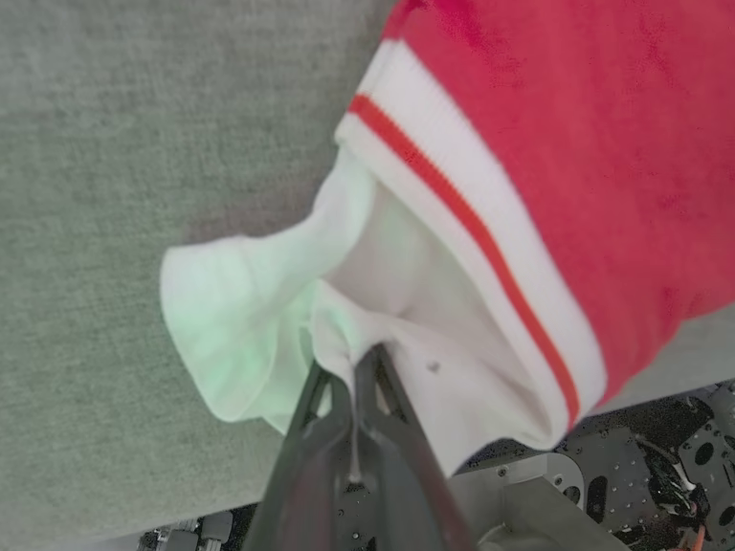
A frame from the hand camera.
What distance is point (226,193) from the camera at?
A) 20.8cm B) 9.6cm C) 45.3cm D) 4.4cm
B)
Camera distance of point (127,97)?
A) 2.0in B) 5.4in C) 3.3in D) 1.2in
C)
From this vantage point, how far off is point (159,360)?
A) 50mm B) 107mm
B)
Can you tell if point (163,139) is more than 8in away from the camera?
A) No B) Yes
A)
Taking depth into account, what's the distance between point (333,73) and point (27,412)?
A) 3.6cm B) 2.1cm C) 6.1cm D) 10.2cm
D)
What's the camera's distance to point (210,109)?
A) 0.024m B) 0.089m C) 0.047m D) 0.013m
B)
